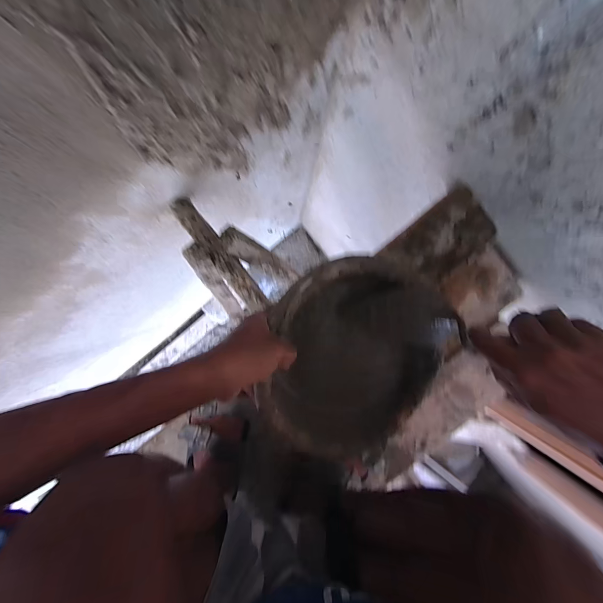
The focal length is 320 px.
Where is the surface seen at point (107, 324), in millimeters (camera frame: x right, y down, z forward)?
(-602, 72, 985)

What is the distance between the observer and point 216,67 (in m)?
0.37

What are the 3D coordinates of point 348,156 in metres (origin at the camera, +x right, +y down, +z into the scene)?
(0.130, -0.398, 0.874)

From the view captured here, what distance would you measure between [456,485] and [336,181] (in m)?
2.35

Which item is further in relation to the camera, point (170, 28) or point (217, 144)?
point (217, 144)

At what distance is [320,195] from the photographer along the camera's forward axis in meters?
1.42

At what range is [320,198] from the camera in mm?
1460

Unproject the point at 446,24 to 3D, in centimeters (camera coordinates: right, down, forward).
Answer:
(18.3, -34.7, 40.1)

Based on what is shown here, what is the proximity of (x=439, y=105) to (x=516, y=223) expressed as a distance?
0.22m

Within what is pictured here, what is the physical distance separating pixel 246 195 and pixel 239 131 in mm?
325

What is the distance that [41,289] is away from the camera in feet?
1.73

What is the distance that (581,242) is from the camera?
44.2cm

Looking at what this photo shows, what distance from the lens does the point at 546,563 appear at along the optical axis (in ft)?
0.68

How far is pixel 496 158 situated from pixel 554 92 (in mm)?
115

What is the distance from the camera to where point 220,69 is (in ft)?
1.24

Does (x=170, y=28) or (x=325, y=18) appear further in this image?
(x=325, y=18)

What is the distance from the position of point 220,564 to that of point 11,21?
408mm

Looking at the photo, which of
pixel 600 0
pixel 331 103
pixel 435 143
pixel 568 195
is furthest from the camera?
pixel 331 103

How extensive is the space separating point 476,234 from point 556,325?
13.20 inches

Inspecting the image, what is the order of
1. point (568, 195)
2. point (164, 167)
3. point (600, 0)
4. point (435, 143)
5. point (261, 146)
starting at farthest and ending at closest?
point (261, 146)
point (435, 143)
point (164, 167)
point (568, 195)
point (600, 0)

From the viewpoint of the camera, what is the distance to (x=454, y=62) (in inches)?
16.62

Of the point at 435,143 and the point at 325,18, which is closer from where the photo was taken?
the point at 325,18

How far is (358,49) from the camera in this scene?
544 millimetres
